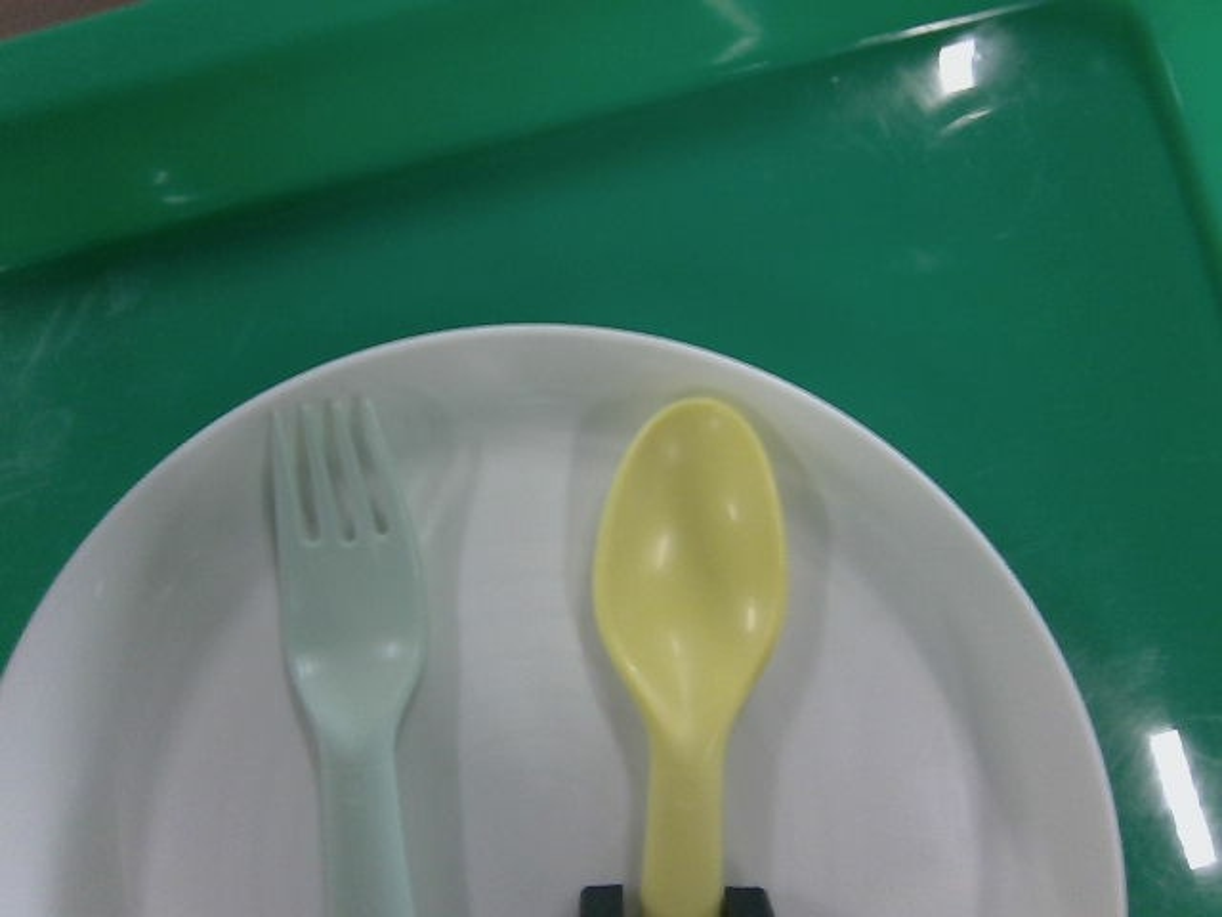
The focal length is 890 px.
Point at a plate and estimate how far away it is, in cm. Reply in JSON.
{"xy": [535, 747], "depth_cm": 15.5}
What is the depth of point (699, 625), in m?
0.150
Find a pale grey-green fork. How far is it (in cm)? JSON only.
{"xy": [350, 612], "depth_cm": 15.4}
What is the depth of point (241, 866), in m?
0.155
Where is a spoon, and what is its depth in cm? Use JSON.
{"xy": [692, 572], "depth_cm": 15.1}
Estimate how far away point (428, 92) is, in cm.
15.8
